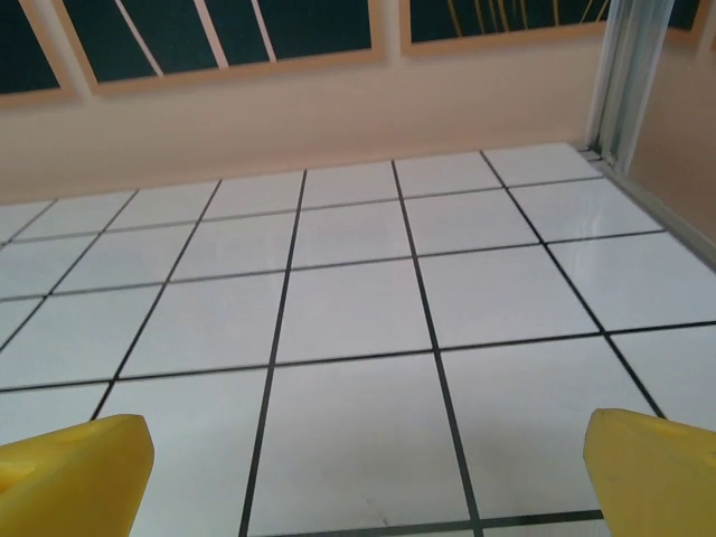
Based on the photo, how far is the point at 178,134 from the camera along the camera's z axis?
52.4cm

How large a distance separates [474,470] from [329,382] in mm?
91

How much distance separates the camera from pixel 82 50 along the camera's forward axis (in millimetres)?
472

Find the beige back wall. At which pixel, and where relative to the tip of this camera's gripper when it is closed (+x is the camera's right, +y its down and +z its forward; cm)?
(335,112), offset (-2.8, -22.1, 42.0)

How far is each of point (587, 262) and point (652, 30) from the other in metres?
0.296

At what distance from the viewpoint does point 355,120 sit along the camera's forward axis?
0.519 meters

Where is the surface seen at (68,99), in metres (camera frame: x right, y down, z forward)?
(-0.330, -0.199, 0.499)

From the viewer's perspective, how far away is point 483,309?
289 mm

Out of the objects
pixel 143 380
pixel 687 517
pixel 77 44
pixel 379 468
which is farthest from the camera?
pixel 77 44

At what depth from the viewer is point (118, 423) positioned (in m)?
0.084

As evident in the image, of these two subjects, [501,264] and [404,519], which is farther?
[501,264]

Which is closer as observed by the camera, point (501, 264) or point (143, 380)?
point (143, 380)

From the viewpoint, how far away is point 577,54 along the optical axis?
1.584 ft

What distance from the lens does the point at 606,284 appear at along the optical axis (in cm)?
29.5

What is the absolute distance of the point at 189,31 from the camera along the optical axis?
46.4 cm

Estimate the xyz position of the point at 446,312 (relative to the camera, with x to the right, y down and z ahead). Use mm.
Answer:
(58, 26, 290)

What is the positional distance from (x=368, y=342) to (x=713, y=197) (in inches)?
13.00

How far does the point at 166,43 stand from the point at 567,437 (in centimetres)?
51.7
